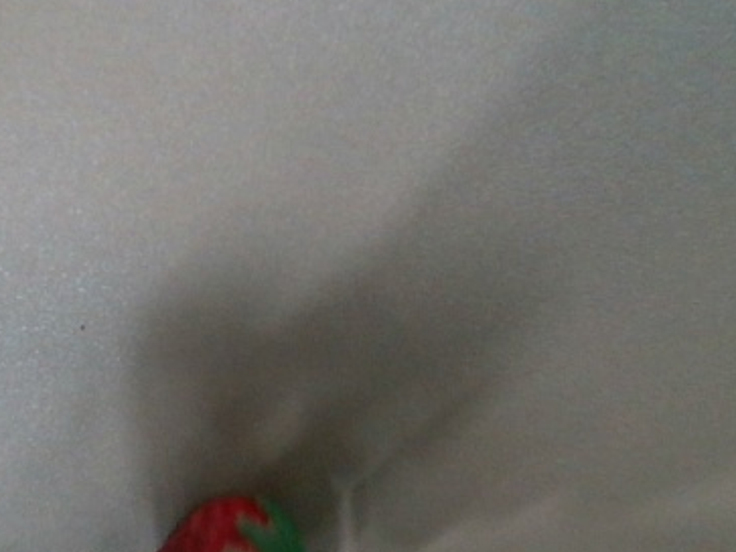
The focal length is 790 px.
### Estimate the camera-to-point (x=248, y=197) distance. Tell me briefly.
Approximately 14.9 centimetres.

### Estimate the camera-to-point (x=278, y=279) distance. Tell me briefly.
Approximately 15.3 centimetres.

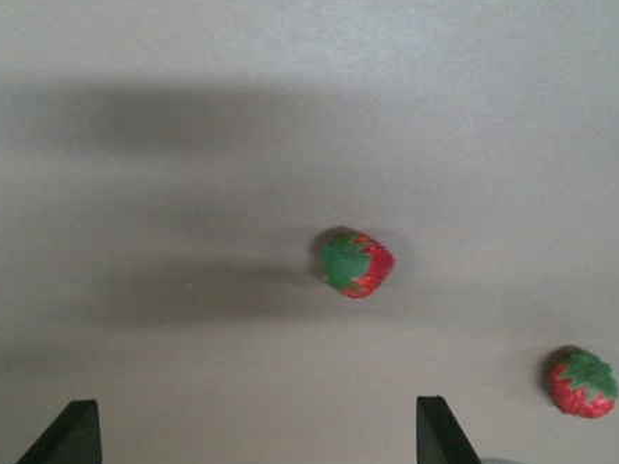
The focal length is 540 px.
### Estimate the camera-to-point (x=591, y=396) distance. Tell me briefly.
Approximately 27.4 centimetres.

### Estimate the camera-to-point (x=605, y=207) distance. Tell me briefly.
Approximately 27.3 centimetres.

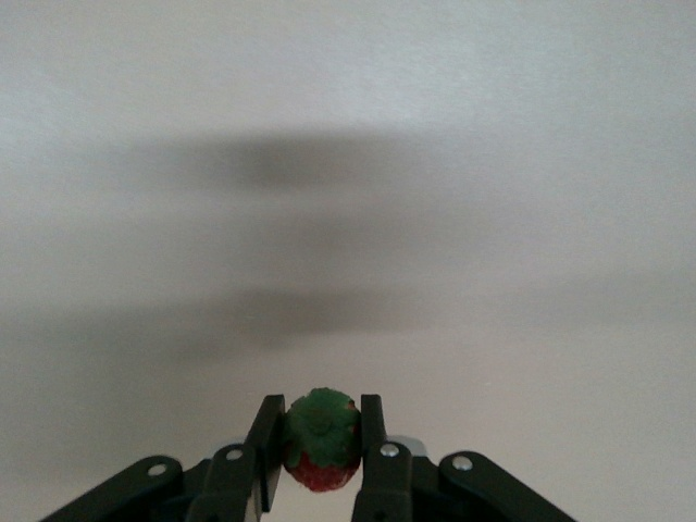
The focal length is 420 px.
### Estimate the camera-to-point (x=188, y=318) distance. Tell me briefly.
Approximately 28.7 centimetres.

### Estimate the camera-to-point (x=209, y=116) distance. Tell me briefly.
Approximately 24.6 centimetres.

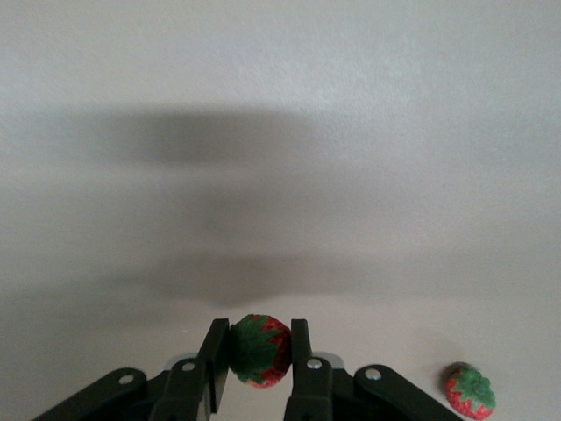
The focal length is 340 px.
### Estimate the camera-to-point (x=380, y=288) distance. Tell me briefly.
Approximately 23.7 centimetres.

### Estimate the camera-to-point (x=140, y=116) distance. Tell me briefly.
Approximately 20.2 centimetres.

